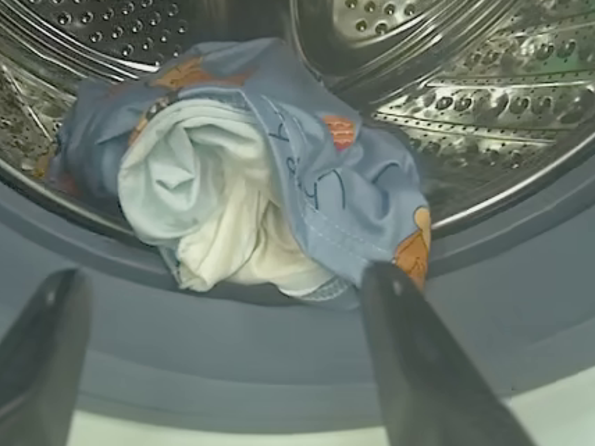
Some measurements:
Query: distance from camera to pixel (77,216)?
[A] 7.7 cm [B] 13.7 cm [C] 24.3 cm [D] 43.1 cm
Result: [C]
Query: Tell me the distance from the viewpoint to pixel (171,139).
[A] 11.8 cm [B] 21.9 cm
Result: [B]
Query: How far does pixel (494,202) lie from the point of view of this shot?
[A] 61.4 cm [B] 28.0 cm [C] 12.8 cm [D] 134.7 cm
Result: [B]
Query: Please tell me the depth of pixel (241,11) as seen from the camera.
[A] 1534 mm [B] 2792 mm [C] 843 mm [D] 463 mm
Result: [D]
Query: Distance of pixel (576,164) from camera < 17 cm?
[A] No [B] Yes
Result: [A]
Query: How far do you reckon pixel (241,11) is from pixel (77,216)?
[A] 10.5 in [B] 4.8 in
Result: [A]
